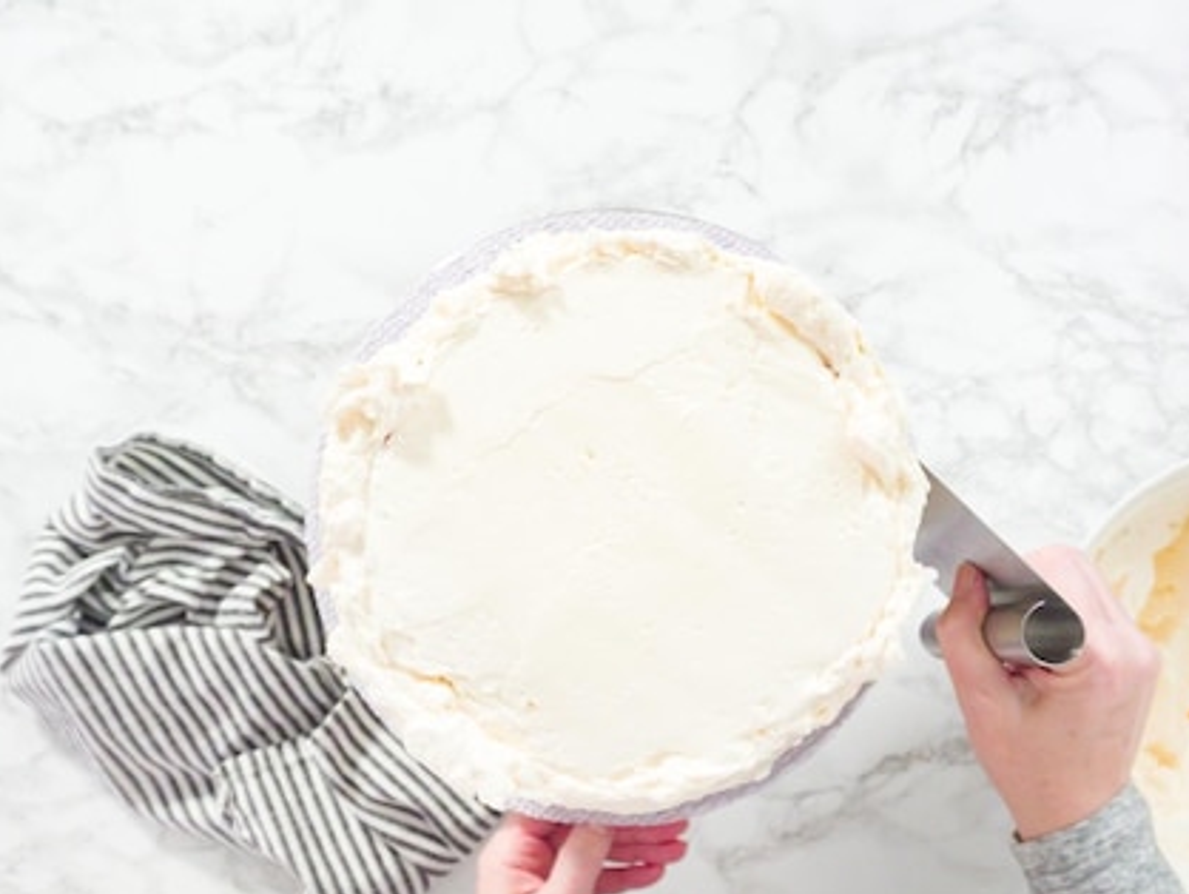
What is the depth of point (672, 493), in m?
0.579
